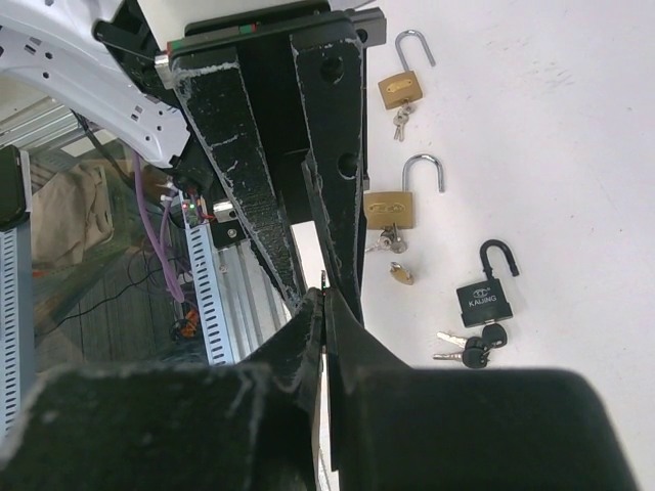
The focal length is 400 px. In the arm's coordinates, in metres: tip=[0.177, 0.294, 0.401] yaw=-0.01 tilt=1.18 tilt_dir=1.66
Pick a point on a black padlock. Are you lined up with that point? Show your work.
Black padlock: at (483, 301)
Spot straight below the gripper: (399, 345)
Offset right in the image ≈ 0.104 m
Offset up in the image ≈ 0.049 m
Image right, in the arm's axes = (cos(yaw), sin(yaw)) = (cos(-0.01), sin(-0.01)) = (1.000, -0.010)
Image up, in the arm's axes = (-sin(yaw), cos(yaw)) = (0.010, 1.000)
Move = offset right * image right + offset up * image up = 0.104 * (1.000, -0.010) + 0.049 * (0.010, 1.000) = (0.104, 0.048) m
Target = tip + move = (0.177, 0.294) + (0.104, 0.048) = (0.281, 0.342) m
Length of the move = sqrt(0.104^2 + 0.048^2) = 0.115 m
Lined up (within 0.02 m)? 0.115 >= 0.02, so no
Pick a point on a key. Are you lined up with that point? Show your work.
Key: at (474, 358)
Spot straight below the gripper: (399, 345)
Offset right in the image ≈ 0.088 m
Offset up in the image ≈ -0.017 m
Image right, in the arm's axes = (cos(yaw), sin(yaw)) = (cos(-0.01), sin(-0.01)) = (1.000, -0.010)
Image up, in the arm's axes = (-sin(yaw), cos(yaw)) = (0.010, 1.000)
Move = offset right * image right + offset up * image up = 0.088 * (1.000, -0.010) + (-0.017) * (0.010, 1.000) = (0.088, -0.018) m
Target = tip + move = (0.177, 0.294) + (0.088, -0.018) = (0.265, 0.276) m
Length of the move = sqrt(0.088^2 + (-0.018)^2) = 0.090 m
Lined up (within 0.02 m)? 0.090 >= 0.02, so no
